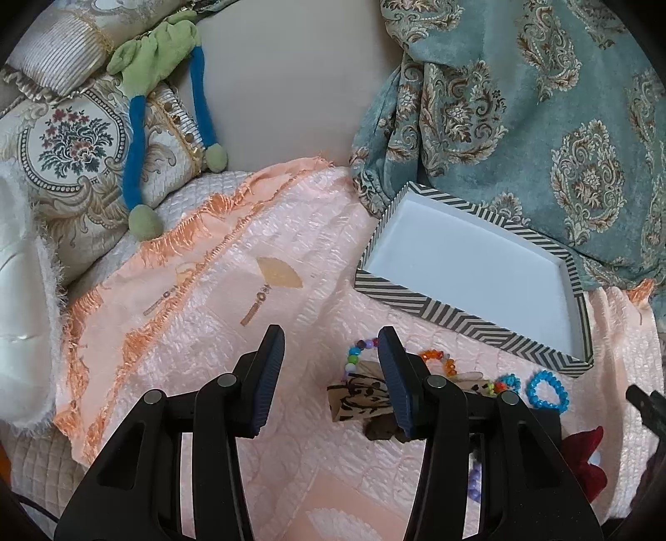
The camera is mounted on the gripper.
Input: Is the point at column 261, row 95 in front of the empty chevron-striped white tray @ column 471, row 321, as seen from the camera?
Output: Nope.
